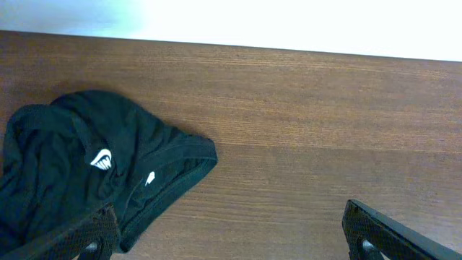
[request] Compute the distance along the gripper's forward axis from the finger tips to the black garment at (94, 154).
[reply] about 6.7 inches
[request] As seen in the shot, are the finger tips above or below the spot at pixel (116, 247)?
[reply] above
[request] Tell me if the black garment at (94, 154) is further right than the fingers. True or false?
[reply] false
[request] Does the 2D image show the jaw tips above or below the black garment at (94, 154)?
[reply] below
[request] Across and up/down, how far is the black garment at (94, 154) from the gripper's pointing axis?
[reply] left: 6.6 inches, down: 3.1 inches
